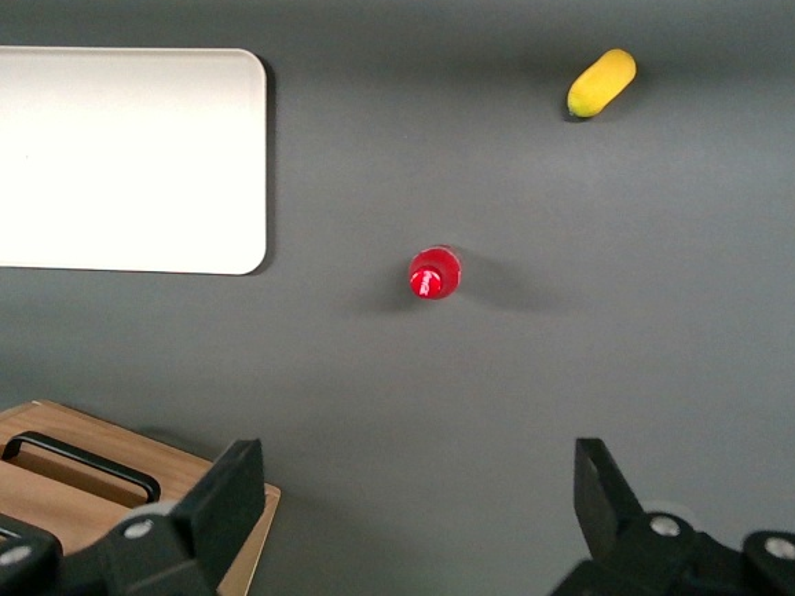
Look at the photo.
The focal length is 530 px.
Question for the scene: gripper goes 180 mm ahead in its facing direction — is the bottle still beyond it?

Yes.

